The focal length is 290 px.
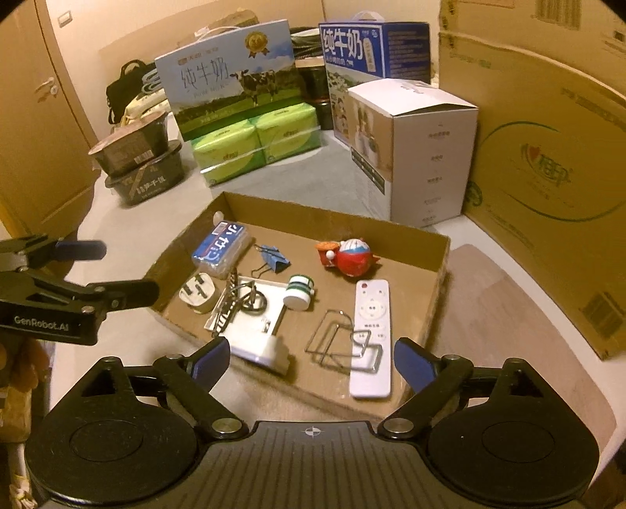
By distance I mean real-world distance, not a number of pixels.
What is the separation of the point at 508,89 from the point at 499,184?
0.430ft

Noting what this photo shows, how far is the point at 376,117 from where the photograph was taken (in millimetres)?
295

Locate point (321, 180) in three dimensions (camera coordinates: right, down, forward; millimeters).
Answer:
(16, -165, 519)

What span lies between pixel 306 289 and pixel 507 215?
287mm

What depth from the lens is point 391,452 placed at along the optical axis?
49 millimetres

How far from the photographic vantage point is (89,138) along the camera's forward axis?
4.024 ft

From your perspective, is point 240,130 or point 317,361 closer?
point 317,361

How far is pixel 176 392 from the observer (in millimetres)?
68

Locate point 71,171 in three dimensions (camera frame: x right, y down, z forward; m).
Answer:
(-1.502, -0.618, 1.274)

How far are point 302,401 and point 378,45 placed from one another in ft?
1.548

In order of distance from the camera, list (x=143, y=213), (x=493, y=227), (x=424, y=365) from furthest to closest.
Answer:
1. (x=143, y=213)
2. (x=493, y=227)
3. (x=424, y=365)

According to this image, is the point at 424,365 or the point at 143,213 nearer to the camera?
the point at 424,365

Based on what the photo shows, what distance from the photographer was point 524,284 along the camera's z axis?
0.317 m

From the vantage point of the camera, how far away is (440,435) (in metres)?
0.051

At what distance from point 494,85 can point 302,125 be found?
15.61 inches

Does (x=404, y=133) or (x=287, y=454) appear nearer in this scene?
(x=287, y=454)

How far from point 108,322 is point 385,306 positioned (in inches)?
16.20

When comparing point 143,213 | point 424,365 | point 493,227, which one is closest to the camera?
point 424,365

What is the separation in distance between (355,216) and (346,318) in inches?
4.80

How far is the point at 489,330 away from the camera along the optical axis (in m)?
0.290

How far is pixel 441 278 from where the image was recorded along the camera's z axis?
0.271 meters

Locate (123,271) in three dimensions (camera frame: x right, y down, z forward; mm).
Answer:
(-337, 1, 445)

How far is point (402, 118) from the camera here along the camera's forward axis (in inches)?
10.67
